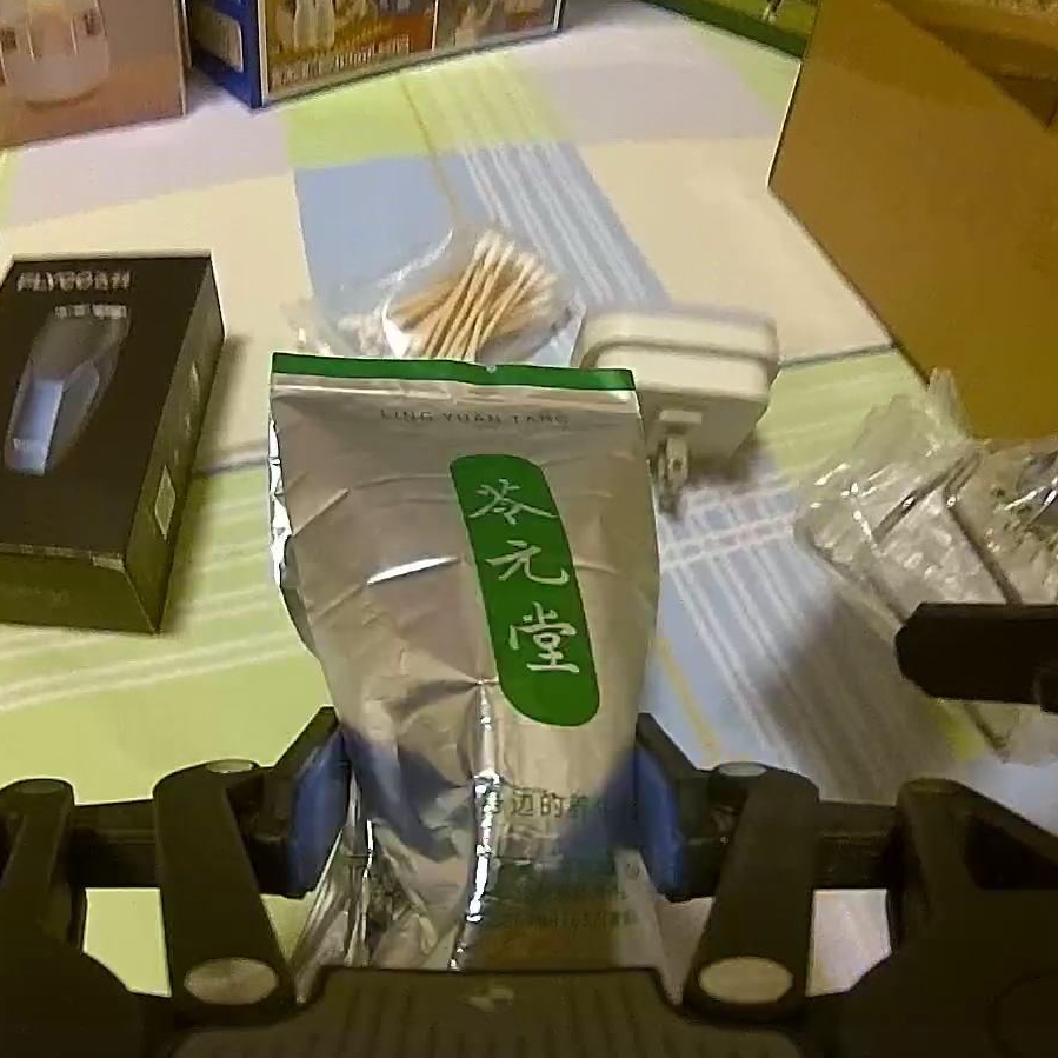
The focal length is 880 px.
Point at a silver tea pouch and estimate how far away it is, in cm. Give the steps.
Pixel: (464, 533)
Edge pixels: (321, 665), (646, 655)
Apparent size = sqrt((646 - 321)**2 + (665 - 655)**2) = 325 px
Actual size ~ 5.3 cm
Depth = focal length * actual size / apparent size = 880 * 5.3 / 325 = 14.4 cm
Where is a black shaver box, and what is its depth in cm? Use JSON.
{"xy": [52, 476], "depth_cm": 22.5}
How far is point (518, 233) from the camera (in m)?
0.377
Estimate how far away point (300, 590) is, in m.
0.150
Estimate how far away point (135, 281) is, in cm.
27.2
